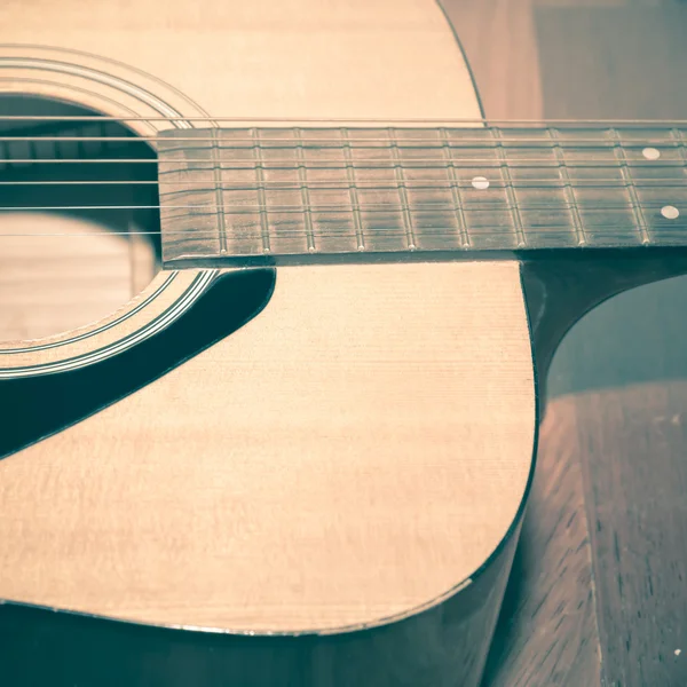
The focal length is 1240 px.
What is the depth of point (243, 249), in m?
0.516
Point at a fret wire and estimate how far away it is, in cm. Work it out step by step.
Pixel: (219, 192)
Edge pixels: (213, 128), (224, 253)
Apparent size = √((224 − 213)² + (253 − 128)²) = 125 px
Actual size ≈ 5.4 cm
Distance from the camera = focal length × actual size ÷ apparent size = 1240 × 5.4 ÷ 125 = 53.6 cm
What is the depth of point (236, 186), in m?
0.532
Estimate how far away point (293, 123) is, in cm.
56.2
